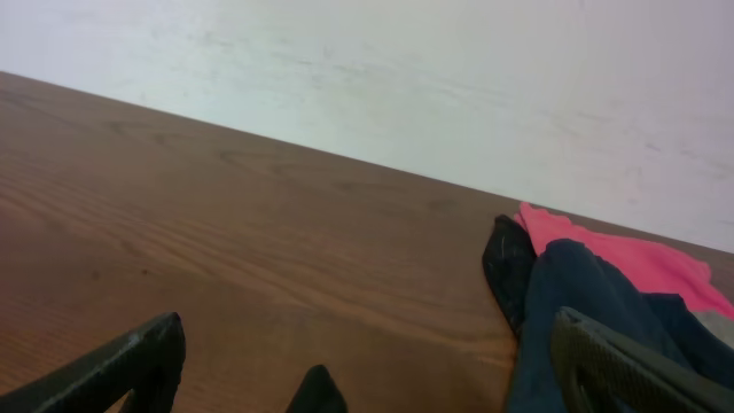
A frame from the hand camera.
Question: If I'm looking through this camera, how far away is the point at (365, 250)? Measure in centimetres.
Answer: 41.7 centimeters.

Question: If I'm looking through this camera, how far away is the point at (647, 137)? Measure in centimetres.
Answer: 52.4 centimeters.

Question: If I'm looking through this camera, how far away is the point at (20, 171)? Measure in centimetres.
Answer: 44.1 centimeters.

